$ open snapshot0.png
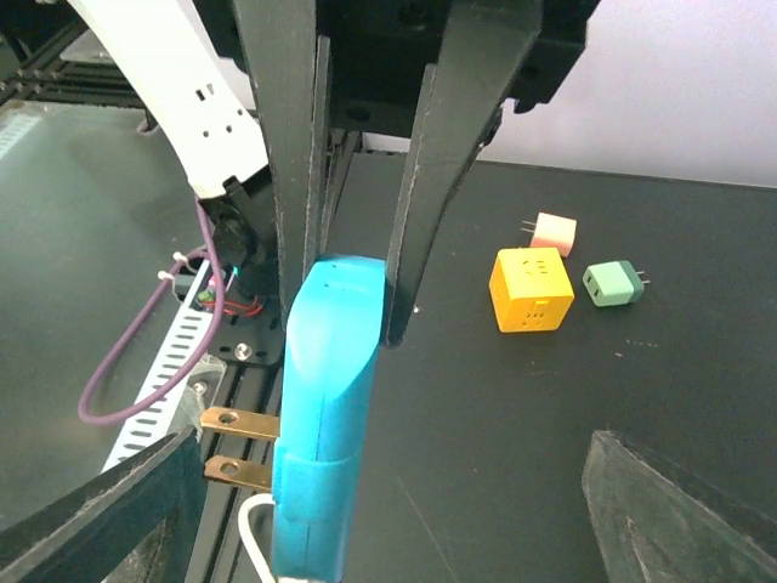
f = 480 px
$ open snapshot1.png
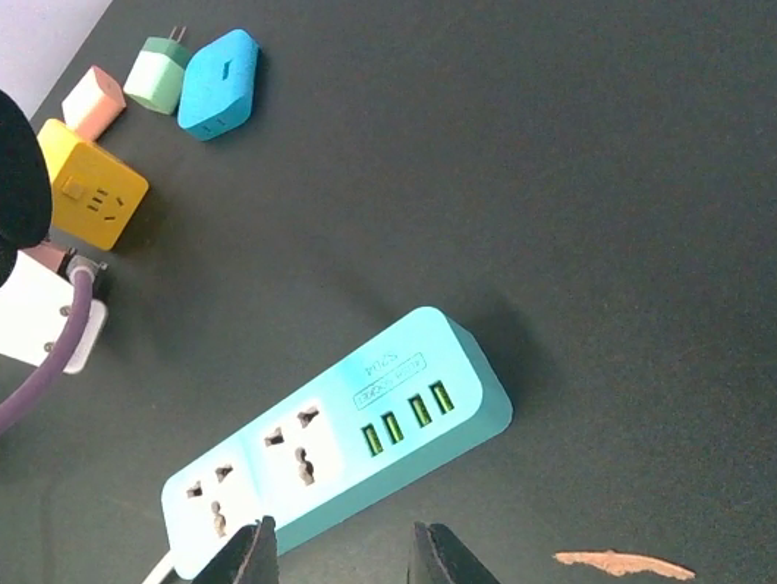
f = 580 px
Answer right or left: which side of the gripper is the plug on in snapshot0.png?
Right

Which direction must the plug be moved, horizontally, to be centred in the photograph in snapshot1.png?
Right

